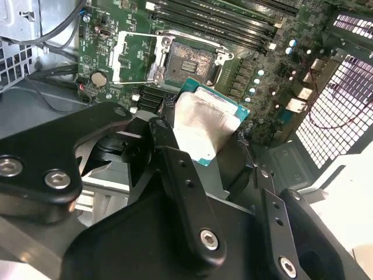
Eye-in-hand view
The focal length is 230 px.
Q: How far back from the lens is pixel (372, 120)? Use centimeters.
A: Approximately 20.7 cm
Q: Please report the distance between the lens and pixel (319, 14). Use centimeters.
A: Approximately 26.5 cm
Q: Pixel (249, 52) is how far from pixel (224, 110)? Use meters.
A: Approximately 0.187 m
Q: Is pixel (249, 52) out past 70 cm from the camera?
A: No
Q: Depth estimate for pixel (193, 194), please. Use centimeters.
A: Approximately 7.5 cm
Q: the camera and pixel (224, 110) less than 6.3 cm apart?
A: No
